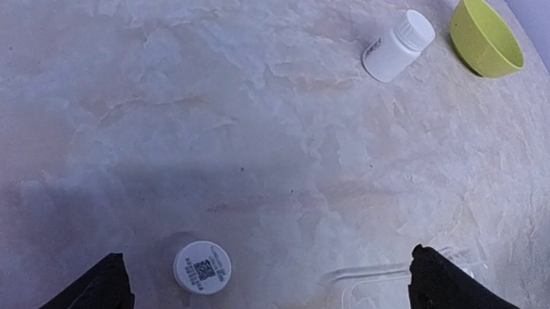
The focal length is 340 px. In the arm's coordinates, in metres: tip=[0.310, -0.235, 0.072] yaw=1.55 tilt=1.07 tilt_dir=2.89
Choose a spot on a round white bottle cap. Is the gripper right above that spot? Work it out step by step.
Round white bottle cap: pixel (202, 265)
Going straight down, the gripper lands at: (223, 281)
Offset right in the image ≈ -0.009 m
Offset up in the image ≈ 0.007 m
Image right, in the arm's axes = (cos(yaw), sin(yaw)) = (cos(1.55), sin(1.55)) = (0.021, 1.000)
Image up, in the arm's axes = (-sin(yaw), cos(yaw)) = (-1.000, 0.021)
Move = offset right × image right + offset up × image up = -0.009 × (0.021, 1.000) + 0.007 × (-1.000, 0.021) = (-0.007, -0.009) m
Goal = tip + move = (0.310, -0.235) + (-0.007, -0.009) = (0.303, -0.244) m
Length of the move = √((-0.007)² + (-0.009)²) = 0.011 m
Lined up (within 0.02 m)? 0.011 < 0.02, so yes
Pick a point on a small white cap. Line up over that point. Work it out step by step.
Small white cap: pixel (413, 30)
Going straight down, the gripper lands at: (223, 281)
Offset right in the image ≈ 0.118 m
Offset up in the image ≈ 0.153 m
Image right, in the arm's axes = (cos(yaw), sin(yaw)) = (cos(1.55), sin(1.55)) = (0.021, 1.000)
Image up, in the arm's axes = (-sin(yaw), cos(yaw)) = (-1.000, 0.021)
Move = offset right × image right + offset up × image up = 0.118 × (0.021, 1.000) + 0.153 × (-1.000, 0.021) = (-0.151, 0.121) m
Goal = tip + move = (0.310, -0.235) + (-0.151, 0.121) = (0.159, -0.114) m
Length of the move = √((-0.151)² + 0.121²) = 0.193 m
Lined up before moving (within 0.02 m)? 0.193 ≥ 0.02, so no
